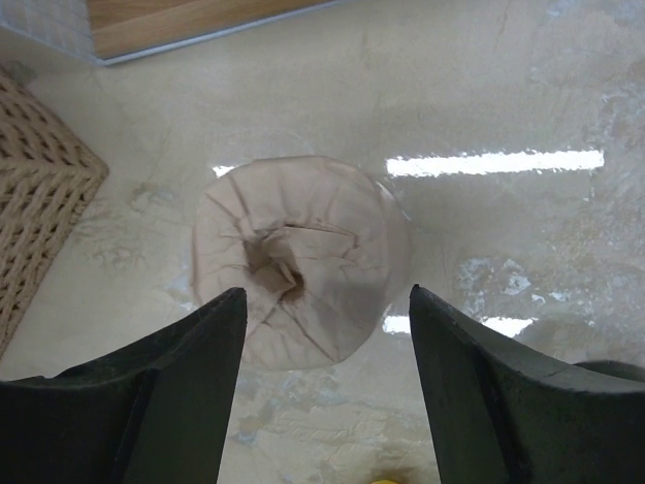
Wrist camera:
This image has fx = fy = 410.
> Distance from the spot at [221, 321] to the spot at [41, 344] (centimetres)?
36.4 centimetres
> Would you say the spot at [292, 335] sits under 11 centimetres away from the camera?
no
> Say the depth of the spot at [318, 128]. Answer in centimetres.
29.4 centimetres
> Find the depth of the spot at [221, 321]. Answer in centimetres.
11.6 centimetres
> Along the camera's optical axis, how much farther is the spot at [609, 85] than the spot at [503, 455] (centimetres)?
17.6 centimetres
